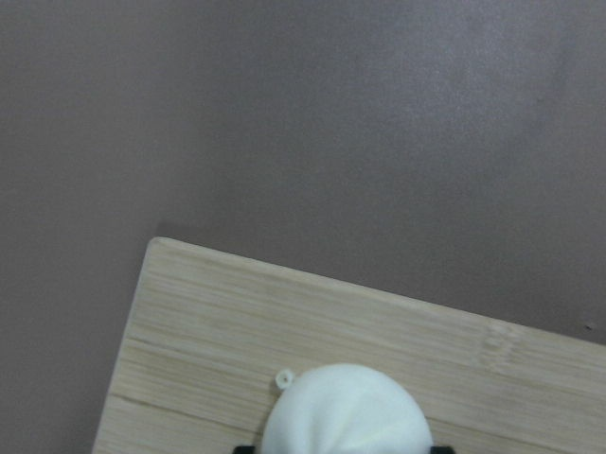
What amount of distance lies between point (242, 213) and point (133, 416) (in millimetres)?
92

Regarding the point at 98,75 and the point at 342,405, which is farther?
the point at 98,75

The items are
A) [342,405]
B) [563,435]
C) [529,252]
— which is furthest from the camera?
[529,252]

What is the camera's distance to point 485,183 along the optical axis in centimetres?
19.2

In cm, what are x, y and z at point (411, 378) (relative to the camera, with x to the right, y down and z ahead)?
(4.1, 5.9, 16.9)

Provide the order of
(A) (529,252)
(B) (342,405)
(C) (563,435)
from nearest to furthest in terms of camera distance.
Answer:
(B) (342,405) → (C) (563,435) → (A) (529,252)

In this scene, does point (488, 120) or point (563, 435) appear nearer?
point (563, 435)

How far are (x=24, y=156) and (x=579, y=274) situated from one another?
0.251m

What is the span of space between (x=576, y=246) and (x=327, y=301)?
4.37 inches

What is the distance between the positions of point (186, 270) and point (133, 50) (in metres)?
0.106

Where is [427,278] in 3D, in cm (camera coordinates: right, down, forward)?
(5.3, 2.3, 18.8)

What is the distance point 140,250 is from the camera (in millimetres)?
193

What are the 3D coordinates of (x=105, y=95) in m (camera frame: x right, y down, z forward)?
(-0.091, -0.060, 0.200)

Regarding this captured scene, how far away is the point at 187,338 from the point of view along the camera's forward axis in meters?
0.173

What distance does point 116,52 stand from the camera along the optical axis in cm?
20.1

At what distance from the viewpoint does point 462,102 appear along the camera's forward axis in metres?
0.195

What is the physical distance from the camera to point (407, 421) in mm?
145

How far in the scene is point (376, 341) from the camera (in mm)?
171

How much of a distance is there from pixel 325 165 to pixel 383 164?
26 millimetres

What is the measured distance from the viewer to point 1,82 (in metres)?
0.201

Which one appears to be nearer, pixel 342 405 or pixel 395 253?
pixel 342 405

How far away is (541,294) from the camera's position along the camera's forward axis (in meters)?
0.187

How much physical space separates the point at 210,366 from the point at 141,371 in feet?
0.091
